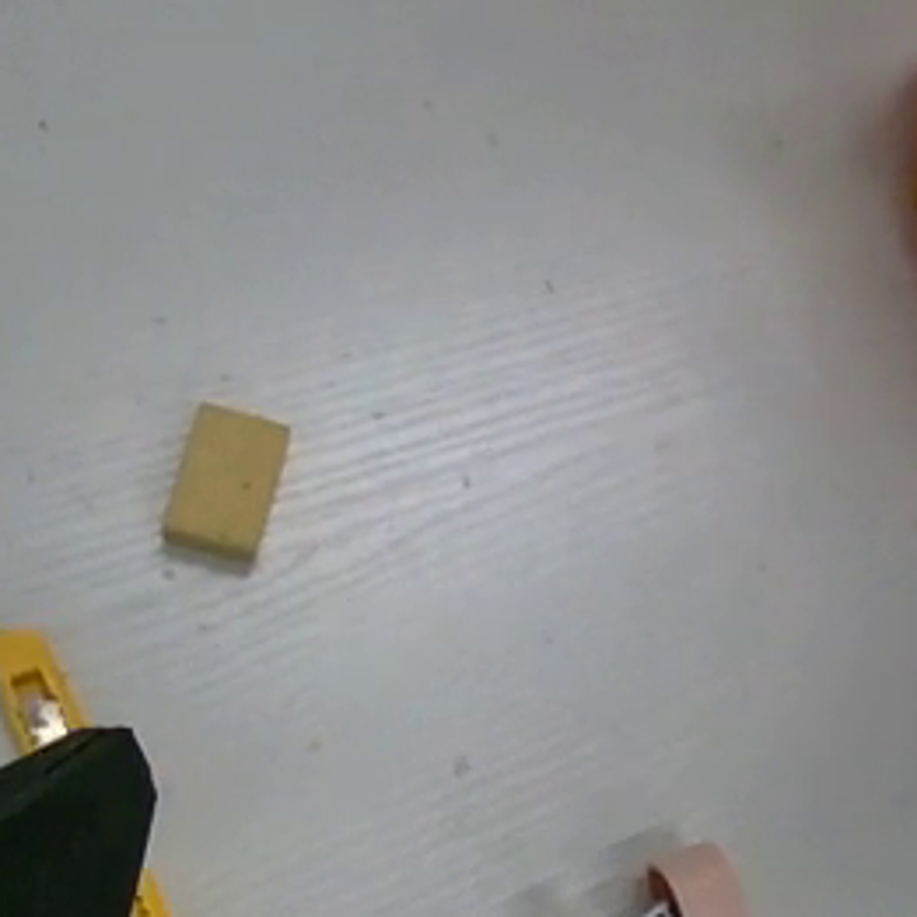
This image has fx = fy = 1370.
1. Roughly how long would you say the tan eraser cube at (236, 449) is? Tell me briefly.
Maybe 0.033 m.
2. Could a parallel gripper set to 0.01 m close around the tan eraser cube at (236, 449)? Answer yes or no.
no
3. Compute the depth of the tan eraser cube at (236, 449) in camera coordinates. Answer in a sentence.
I'd estimate 0.320 m.
